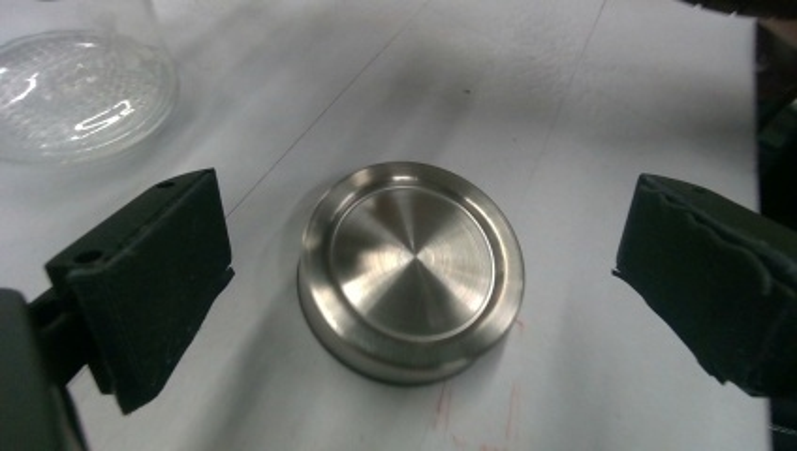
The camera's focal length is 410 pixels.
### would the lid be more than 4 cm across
Yes.

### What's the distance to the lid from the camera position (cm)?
12.9 cm.

